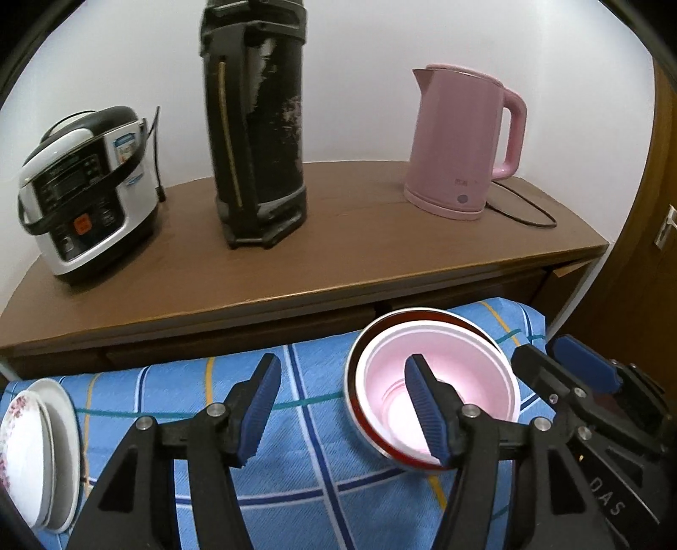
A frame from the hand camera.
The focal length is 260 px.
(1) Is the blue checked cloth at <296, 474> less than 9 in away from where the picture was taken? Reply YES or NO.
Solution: YES
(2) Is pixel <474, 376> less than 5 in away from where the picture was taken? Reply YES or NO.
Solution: NO
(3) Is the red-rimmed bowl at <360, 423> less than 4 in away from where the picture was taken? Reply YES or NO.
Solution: NO
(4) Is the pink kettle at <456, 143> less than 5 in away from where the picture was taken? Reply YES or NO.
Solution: NO
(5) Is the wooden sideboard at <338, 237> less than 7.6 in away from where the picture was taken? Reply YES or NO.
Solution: NO
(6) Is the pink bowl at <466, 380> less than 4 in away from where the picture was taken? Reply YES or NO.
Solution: NO
